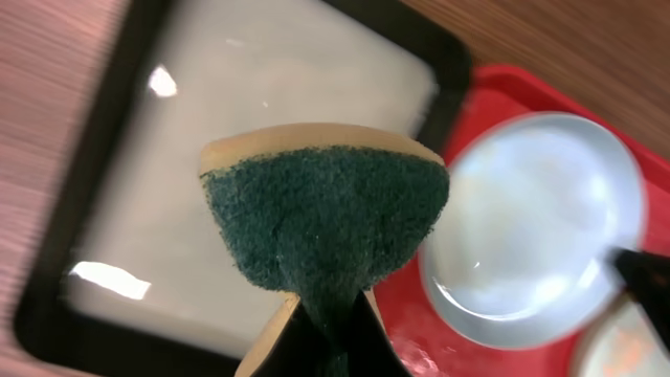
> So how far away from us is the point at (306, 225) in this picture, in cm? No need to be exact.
Around 8 centimeters
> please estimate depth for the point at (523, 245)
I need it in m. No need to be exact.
Around 0.27 meters
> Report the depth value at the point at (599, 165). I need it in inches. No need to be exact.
Around 11 inches
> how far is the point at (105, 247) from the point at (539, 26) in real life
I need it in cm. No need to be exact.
Around 34 centimeters
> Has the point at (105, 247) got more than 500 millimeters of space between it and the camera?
No
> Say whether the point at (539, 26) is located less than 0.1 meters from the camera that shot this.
No
